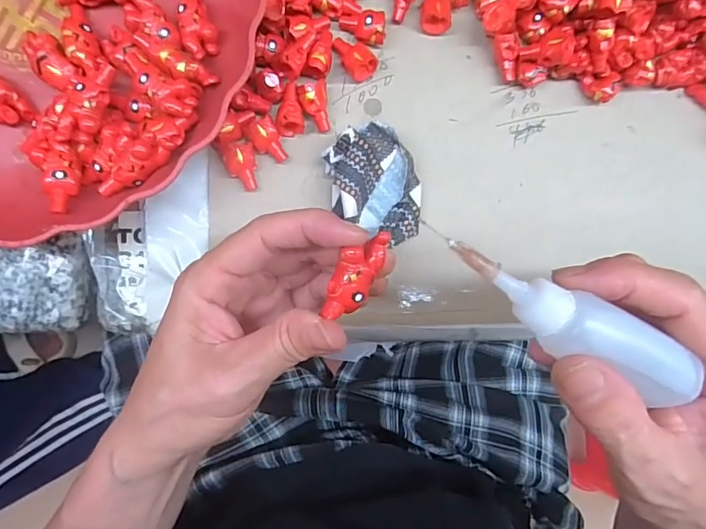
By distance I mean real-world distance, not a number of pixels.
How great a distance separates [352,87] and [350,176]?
6.0cm

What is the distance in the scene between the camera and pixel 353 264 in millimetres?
191

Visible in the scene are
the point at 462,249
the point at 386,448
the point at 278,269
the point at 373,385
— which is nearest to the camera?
the point at 462,249

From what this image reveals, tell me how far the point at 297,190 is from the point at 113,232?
4.01 inches

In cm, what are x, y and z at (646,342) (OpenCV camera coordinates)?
(9.5, 2.5, 15.9)

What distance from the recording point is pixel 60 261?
259mm

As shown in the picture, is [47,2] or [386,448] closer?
[47,2]

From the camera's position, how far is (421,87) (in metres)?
0.274

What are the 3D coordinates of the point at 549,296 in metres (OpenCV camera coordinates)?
(0.064, 0.010, 0.159)

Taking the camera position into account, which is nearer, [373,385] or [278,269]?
[278,269]

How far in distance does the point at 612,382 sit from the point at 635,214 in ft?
0.533

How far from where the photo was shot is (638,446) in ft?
0.524

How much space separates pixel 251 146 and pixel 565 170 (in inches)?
6.93

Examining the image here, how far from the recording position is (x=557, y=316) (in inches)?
6.18

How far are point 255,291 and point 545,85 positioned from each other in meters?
0.200

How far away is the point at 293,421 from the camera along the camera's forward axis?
41.1 centimetres

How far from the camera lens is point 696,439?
0.172m

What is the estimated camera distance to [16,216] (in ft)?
0.798

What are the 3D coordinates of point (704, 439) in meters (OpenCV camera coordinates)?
(0.123, 0.061, 0.171)

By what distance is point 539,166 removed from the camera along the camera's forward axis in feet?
0.911

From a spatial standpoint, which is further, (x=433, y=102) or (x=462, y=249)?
(x=433, y=102)

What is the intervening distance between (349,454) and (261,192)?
21.4 centimetres

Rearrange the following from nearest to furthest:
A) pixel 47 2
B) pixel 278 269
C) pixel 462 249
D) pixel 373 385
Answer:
pixel 462 249 → pixel 278 269 → pixel 47 2 → pixel 373 385
